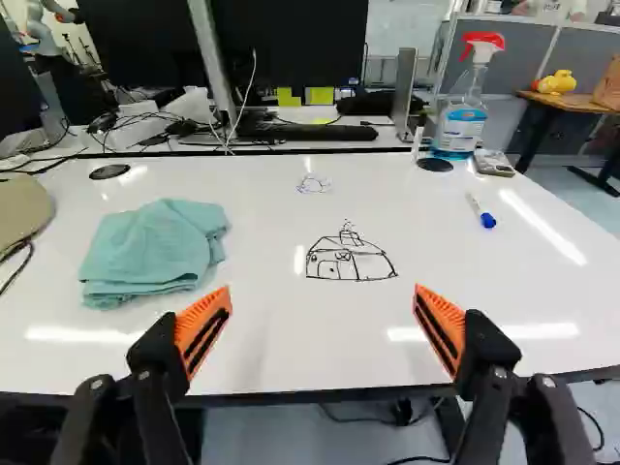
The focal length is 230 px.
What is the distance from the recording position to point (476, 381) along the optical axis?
10.9 cm

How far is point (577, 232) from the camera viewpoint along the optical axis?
382 mm

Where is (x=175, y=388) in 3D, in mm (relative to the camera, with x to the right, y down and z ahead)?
(-72, 74, 116)

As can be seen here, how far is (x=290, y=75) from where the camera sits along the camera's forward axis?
618mm

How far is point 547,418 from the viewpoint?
87 millimetres

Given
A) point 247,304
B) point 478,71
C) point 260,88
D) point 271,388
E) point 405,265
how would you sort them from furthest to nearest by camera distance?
1. point 260,88
2. point 478,71
3. point 405,265
4. point 247,304
5. point 271,388

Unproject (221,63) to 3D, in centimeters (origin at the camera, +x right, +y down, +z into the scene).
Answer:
(-22.1, -40.7, 51.6)

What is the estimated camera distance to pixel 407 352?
235 millimetres

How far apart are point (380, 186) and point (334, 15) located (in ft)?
1.421

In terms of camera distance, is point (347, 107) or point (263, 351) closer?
point (263, 351)

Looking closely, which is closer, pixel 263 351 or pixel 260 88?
pixel 263 351

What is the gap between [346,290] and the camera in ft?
0.967

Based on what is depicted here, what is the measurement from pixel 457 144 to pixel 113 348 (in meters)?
0.767

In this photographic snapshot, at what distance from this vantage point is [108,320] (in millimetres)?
262

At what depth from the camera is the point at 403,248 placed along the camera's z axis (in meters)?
0.356

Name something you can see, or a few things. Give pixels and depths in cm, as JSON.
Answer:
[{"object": "black line drawing", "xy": [350, 260], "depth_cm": 33.7}, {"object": "small bluish scribble", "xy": [314, 184], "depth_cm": 52.1}, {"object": "soft blue-green cloth towel", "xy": [155, 254], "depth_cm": 29.0}]

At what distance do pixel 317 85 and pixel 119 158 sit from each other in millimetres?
600

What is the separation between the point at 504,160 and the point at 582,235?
0.970 ft
